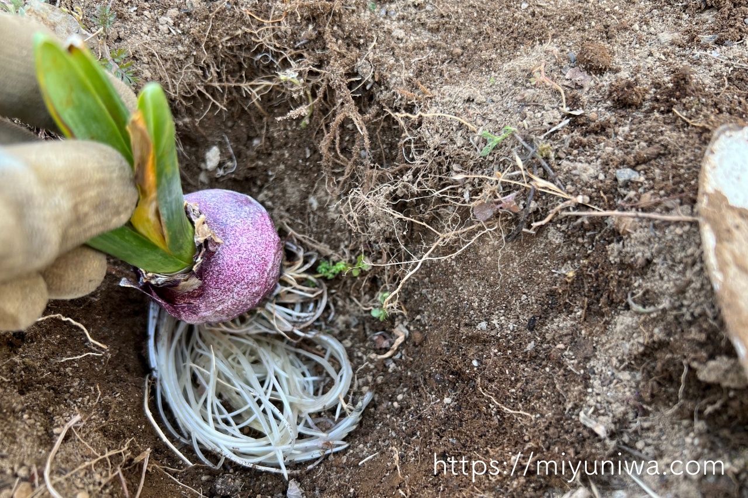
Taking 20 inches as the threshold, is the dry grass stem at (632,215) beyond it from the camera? no
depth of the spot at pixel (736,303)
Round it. 7 inches
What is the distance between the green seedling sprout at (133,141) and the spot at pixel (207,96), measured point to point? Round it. 5 inches
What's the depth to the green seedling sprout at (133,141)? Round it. 7 inches
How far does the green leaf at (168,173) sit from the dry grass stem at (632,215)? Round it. 7 inches
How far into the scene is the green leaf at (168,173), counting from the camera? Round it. 7 inches
